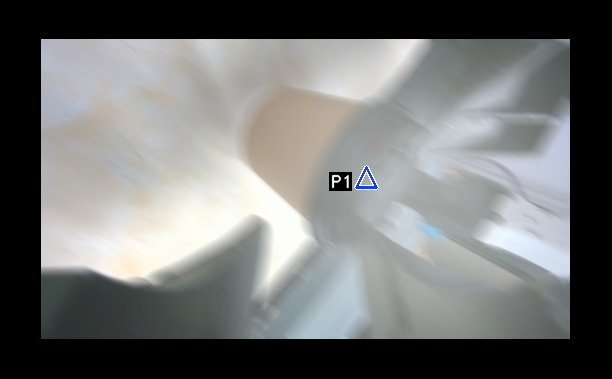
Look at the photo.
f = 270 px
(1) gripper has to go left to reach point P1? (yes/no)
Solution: No
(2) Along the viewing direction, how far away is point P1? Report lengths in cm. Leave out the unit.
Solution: 11.9
